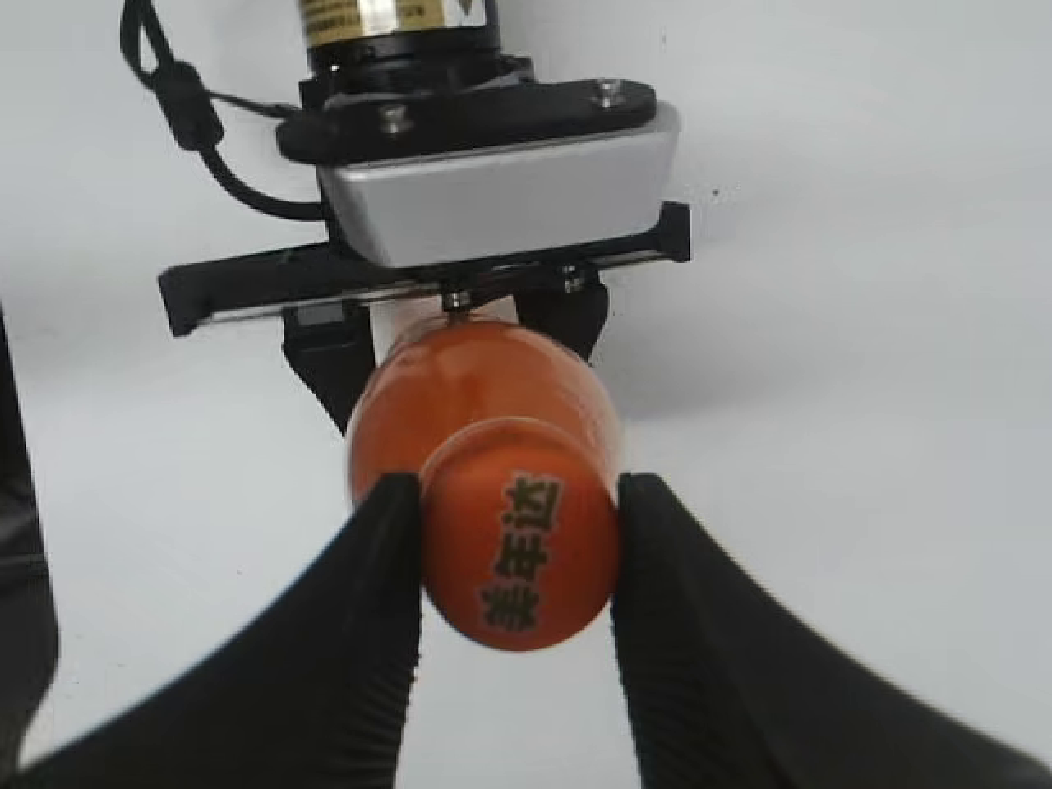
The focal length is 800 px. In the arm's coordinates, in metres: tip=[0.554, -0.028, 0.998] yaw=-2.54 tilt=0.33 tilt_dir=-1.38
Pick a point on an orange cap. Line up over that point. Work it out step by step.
Orange cap: pixel (521, 554)
Where the gripper would land: (521, 534)
Gap right in the image ≈ -0.002 m
Gap up in the image ≈ 0.002 m
Image right, in the arm's axes = (cos(yaw), sin(yaw)) = (cos(-2.54), sin(-2.54)) = (-0.824, -0.566)
Image up, in the arm's axes = (-sin(yaw), cos(yaw)) = (0.566, -0.824)
Move = gap right · image right + gap up · image up = -0.002 · (-0.824, -0.566) + 0.002 · (0.566, -0.824) = (0.003, -0.001) m
New position = tip + move = (0.554, -0.028) + (0.003, -0.001) = (0.557, -0.029) m
Distance to move = √(0.003² + (-0.001)²) = 0.003 m
Lined up already (within 0.02 m)? 0.003 < 0.02, so yes
